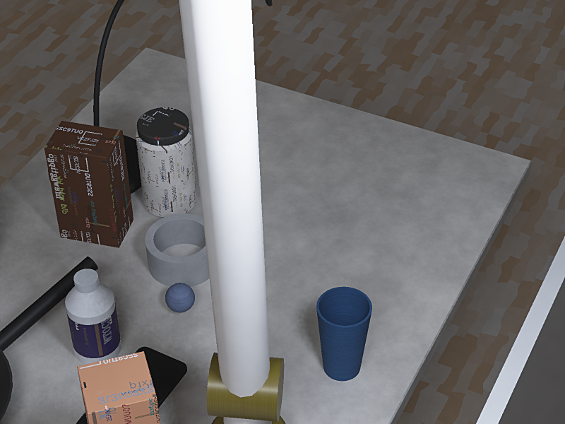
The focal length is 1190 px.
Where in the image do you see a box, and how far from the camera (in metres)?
(90, 183), 1.616 metres

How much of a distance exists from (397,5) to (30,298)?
92.83 inches

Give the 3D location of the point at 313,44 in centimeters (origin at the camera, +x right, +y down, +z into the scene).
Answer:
(9.3, -50.6, 357.6)

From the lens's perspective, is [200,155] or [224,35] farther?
[200,155]

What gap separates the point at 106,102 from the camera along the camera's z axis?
6.372 feet

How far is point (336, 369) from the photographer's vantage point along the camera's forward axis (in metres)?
1.489

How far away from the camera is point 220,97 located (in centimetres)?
96.7

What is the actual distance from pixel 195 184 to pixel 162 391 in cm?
36.3

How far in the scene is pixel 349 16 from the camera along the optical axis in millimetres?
3686

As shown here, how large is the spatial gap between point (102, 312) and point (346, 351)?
0.306m

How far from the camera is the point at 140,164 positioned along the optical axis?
1.688 metres

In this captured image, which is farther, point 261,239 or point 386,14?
point 386,14

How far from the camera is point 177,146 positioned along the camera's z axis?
5.408ft

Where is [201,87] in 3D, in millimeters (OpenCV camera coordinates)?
(-66, -101, 963)

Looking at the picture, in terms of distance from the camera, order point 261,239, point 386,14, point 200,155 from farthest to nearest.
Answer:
point 386,14 > point 261,239 > point 200,155

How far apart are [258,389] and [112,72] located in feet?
7.539

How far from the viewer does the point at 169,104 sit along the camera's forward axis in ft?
6.355

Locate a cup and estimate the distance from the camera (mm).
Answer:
[343, 339], 1441 mm

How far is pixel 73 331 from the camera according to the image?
1497 millimetres
